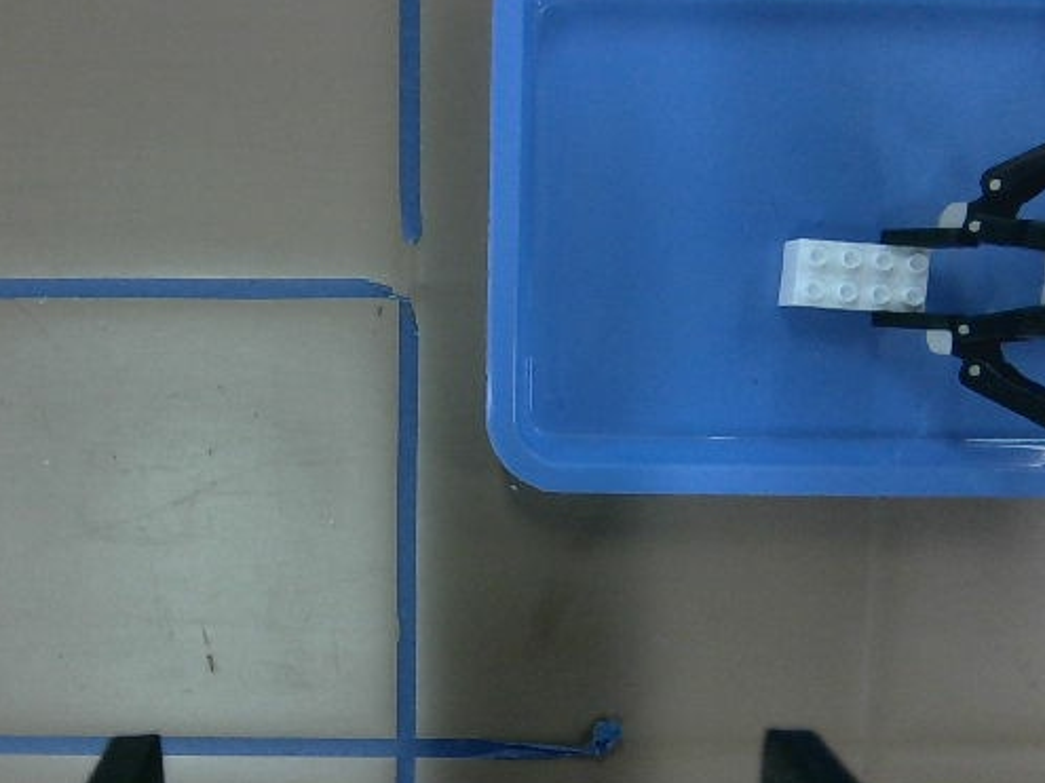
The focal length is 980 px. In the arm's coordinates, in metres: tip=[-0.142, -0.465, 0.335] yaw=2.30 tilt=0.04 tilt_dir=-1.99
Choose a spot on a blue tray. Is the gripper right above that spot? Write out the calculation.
Blue tray: pixel (716, 93)
Spot straight below the gripper: (427, 456)
Error right in the image ~ 0.146 m
Error up in the image ~ 0.181 m
Image right, in the arm's axes = (cos(yaw), sin(yaw)) = (cos(2.30), sin(2.30)) = (-0.666, 0.746)
Image up, in the arm's axes = (-sin(yaw), cos(yaw)) = (-0.746, -0.666)
Move = error right * image right + error up * image up = 0.146 * (-0.666, 0.746) + 0.181 * (-0.746, -0.666) = (-0.232, -0.012) m
Target = tip + move = (-0.142, -0.465) + (-0.232, -0.012) = (-0.374, -0.477) m
Length of the move = sqrt((-0.232)**2 + (-0.012)**2) = 0.232 m
Lined up (within 0.02 m)? 0.232 >= 0.02, so no
